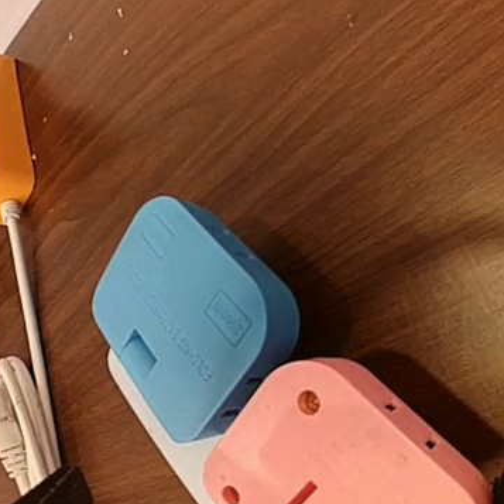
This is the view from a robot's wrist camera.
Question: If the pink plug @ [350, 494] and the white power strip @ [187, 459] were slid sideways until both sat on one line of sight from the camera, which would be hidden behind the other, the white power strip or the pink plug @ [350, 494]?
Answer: the white power strip

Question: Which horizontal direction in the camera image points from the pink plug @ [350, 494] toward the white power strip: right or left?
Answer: left

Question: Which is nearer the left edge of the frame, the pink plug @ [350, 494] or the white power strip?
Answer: the white power strip

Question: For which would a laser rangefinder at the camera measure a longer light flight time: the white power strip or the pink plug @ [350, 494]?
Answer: the white power strip

